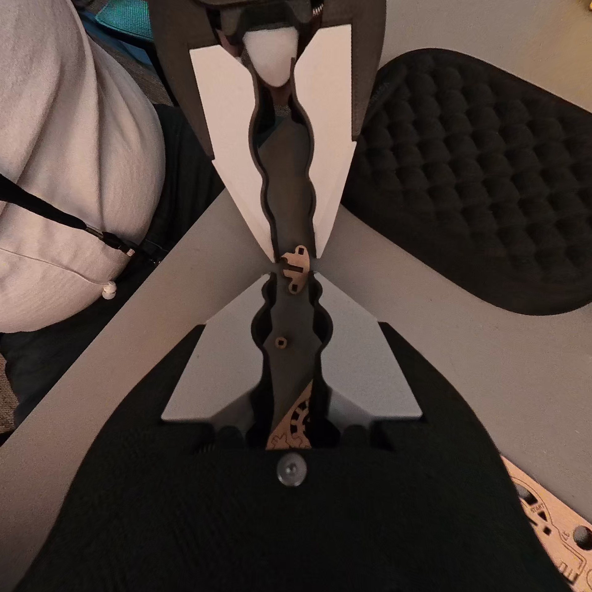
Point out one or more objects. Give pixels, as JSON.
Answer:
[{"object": "small square ring", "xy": [281, 343]}]

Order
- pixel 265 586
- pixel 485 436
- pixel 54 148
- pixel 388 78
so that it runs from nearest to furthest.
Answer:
pixel 265 586, pixel 485 436, pixel 388 78, pixel 54 148

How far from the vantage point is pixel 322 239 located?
0.480ft

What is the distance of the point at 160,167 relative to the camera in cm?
28.3

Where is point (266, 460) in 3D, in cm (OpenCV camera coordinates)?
(-0.6, 3.4, 5.2)

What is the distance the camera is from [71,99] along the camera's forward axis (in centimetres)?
19.7

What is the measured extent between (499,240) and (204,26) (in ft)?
0.566

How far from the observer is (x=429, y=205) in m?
0.143

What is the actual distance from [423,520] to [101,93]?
348mm

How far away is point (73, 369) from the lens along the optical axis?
6.29 inches

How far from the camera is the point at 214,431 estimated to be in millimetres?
63

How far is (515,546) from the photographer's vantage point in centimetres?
4.4

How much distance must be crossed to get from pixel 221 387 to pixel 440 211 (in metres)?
0.146

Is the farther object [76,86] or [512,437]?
[76,86]

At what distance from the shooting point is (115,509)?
4.5 centimetres

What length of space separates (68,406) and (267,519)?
0.179 metres

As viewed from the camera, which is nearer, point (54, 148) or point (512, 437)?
point (512, 437)

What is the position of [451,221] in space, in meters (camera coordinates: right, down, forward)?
(0.088, -0.042, 0.140)
